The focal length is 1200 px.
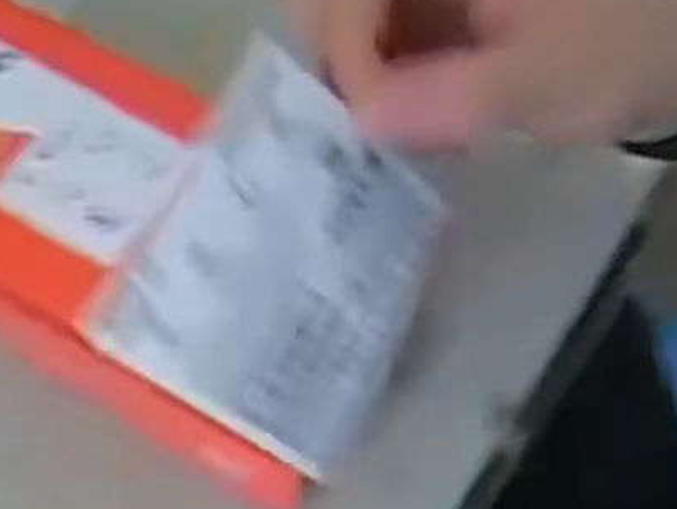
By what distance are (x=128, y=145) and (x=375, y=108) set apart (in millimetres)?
116

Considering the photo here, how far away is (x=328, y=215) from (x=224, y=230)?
0.027m

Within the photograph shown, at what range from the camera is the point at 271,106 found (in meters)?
0.270

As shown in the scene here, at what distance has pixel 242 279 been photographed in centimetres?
26.9

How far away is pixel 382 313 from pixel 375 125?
4.5 cm

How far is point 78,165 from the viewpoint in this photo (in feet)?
1.217

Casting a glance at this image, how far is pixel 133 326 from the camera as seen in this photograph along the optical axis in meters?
0.261

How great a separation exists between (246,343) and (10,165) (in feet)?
0.447

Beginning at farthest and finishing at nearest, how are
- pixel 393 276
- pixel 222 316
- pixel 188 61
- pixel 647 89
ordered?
pixel 188 61 > pixel 647 89 > pixel 393 276 > pixel 222 316

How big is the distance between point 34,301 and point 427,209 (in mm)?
129

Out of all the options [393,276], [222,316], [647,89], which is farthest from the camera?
[647,89]

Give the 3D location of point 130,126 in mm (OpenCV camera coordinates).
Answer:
(-65, -40, 376)

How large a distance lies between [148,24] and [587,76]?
24.6cm

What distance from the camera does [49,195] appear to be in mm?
367

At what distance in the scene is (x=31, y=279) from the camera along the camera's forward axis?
35.8cm

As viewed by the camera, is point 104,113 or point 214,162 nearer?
point 214,162

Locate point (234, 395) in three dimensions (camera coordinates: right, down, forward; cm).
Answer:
(-2.4, 3.2, 27.3)

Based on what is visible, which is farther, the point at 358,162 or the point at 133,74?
the point at 133,74

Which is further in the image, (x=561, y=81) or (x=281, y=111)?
(x=561, y=81)

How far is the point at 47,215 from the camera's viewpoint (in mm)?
364

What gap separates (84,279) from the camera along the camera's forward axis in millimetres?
356

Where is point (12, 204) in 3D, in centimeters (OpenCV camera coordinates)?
(-10.0, -1.5, 36.5)

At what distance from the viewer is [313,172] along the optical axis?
0.277m
